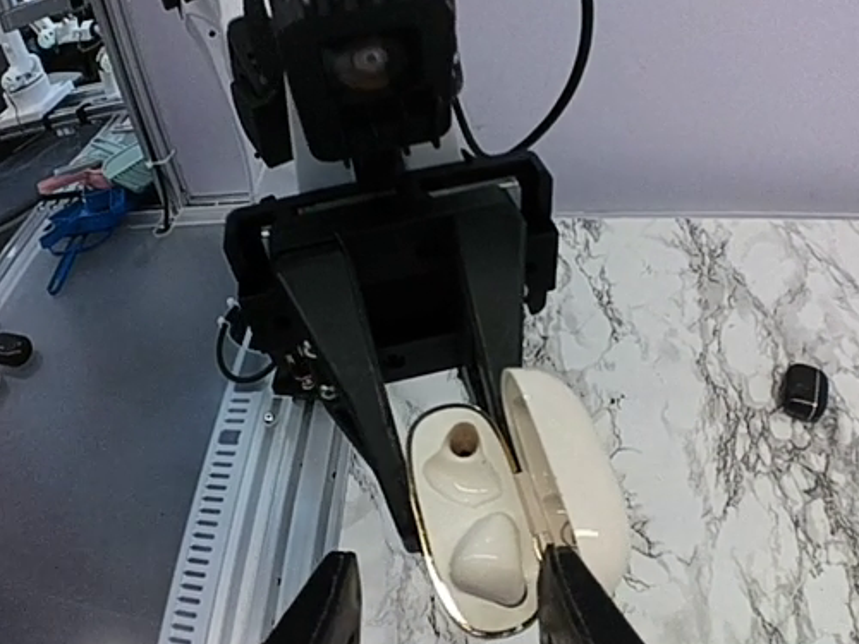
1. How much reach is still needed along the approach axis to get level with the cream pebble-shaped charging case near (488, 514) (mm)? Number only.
21
